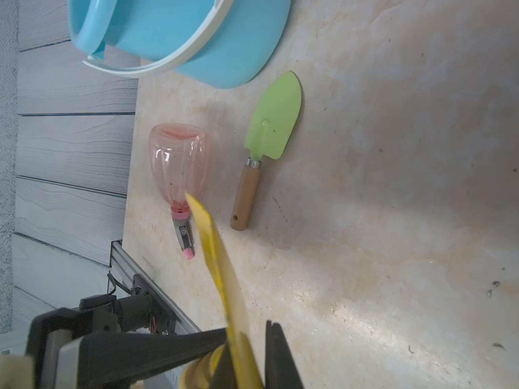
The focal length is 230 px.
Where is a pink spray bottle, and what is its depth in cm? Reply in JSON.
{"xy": [179, 158], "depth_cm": 29.8}
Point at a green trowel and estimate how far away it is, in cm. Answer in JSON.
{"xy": [272, 122], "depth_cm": 26.3}
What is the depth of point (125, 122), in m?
0.61
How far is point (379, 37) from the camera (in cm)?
19.6
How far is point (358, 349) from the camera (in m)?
0.20
